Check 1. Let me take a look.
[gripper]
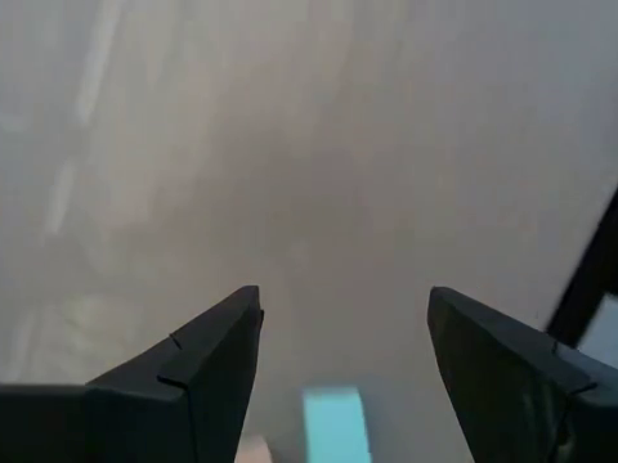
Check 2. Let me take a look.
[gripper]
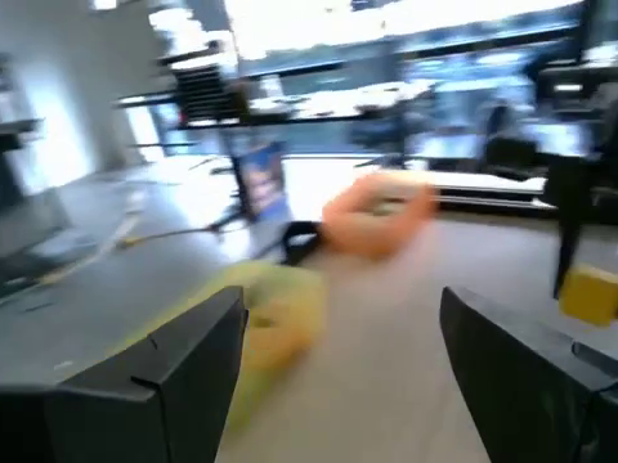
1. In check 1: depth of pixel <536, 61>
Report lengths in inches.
Approx. 7.8 inches.
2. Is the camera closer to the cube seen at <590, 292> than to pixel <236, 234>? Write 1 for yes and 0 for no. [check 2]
1
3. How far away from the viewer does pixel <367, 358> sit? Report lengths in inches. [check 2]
Approx. 16.8 inches.
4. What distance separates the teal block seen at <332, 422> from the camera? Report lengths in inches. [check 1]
Approx. 8.2 inches.
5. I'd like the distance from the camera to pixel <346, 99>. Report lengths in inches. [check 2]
Approx. 92.3 inches.
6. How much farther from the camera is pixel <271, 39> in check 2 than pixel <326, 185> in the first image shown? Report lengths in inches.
129.7 inches.
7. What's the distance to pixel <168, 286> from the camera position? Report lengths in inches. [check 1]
Approx. 7.5 inches.
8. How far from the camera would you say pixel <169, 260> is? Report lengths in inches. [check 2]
Approx. 105.7 inches.
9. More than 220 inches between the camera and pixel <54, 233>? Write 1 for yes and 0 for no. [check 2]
0
